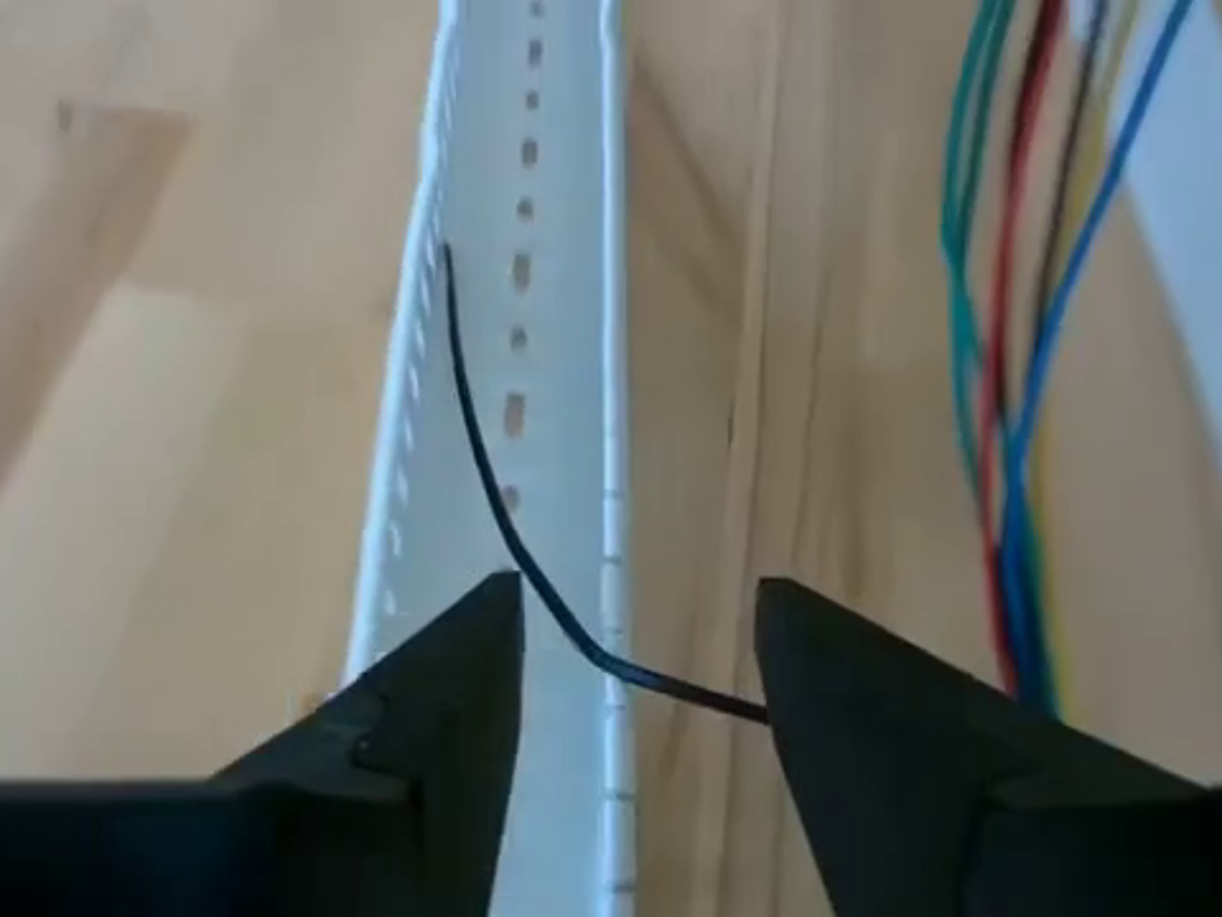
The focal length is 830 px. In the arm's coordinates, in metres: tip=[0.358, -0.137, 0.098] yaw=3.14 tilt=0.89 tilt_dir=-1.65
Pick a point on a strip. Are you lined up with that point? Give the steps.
Strip: at (520, 304)
Going straight down, the gripper lands at: (574, 755)
Error right in the picture: about -0.016 m
Error up in the picture: about 0.127 m
Picture right, in the arm's axes = (cos(yaw), sin(yaw)) = (cos(3.14), sin(3.14)) = (-1.000, 0.002)
Picture up, in the arm's axes = (-sin(yaw), cos(yaw)) = (-0.002, -1.000)
Move = error right * picture right + error up * picture up = -0.016 * (-1.000, 0.002) + 0.127 * (-0.002, -1.000) = (0.016, -0.127) m
Goal = tip + move = (0.358, -0.137) + (0.016, -0.127) = (0.374, -0.264) m
Length of the move = sqrt(0.016^2 + (-0.127)^2) = 0.128 m
Lined up (within 0.02 m)? 0.128 >= 0.02, so no
